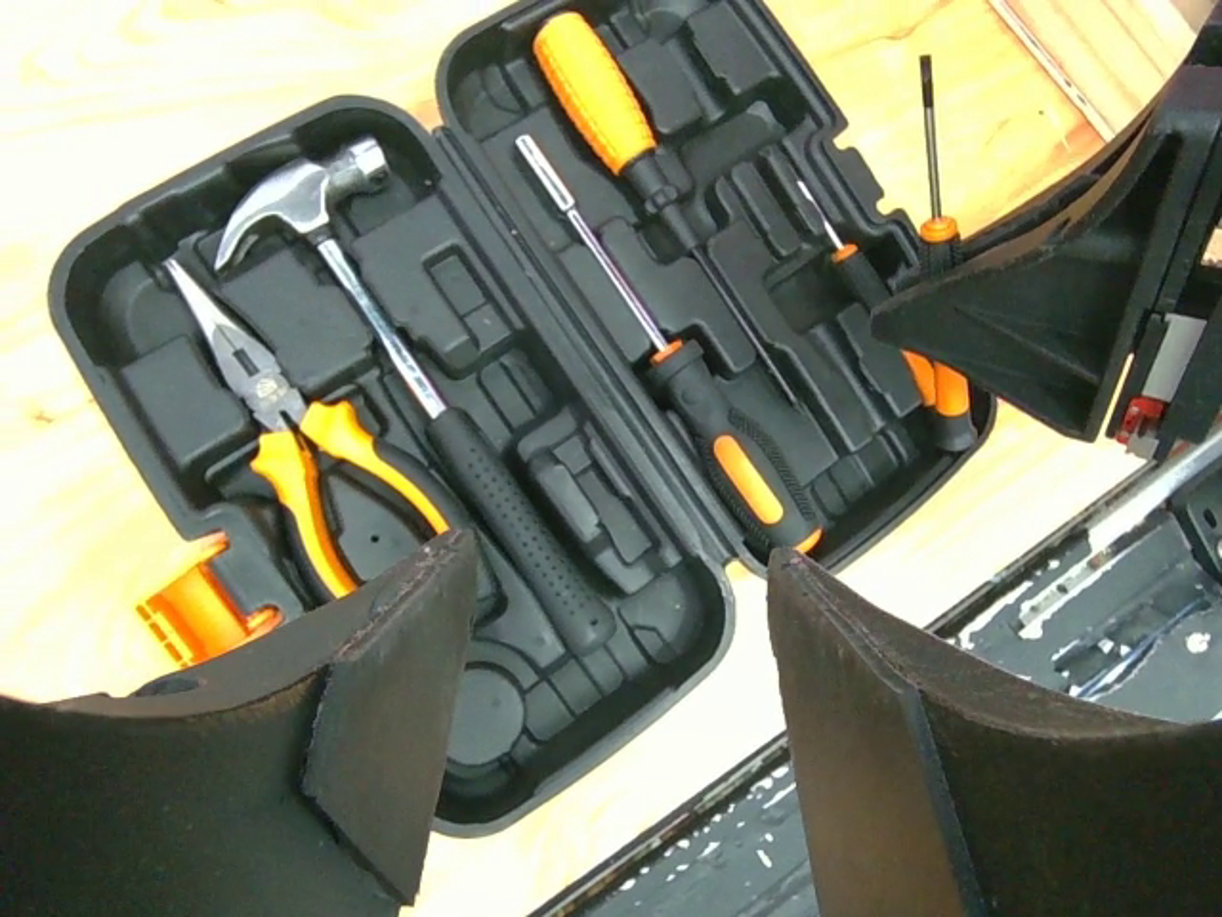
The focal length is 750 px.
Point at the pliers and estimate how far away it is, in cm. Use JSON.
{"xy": [249, 367], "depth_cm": 26.3}
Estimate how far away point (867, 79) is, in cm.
35.7
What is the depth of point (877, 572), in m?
0.339
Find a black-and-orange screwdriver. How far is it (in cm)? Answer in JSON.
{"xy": [753, 478], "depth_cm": 28.8}
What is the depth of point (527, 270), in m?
0.281
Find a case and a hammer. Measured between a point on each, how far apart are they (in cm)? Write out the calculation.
Case: pixel (506, 310), depth ≈ 28.3 cm
Hammer: pixel (298, 195), depth ≈ 26.9 cm
Offset across the image ≈ 8.4 cm
Depth offset = 28.3 − 26.9 = 1.4 cm
Total distance = √(offset across the image² + depth offset²) = √(8.4² + 1.4²) = 8.5 cm
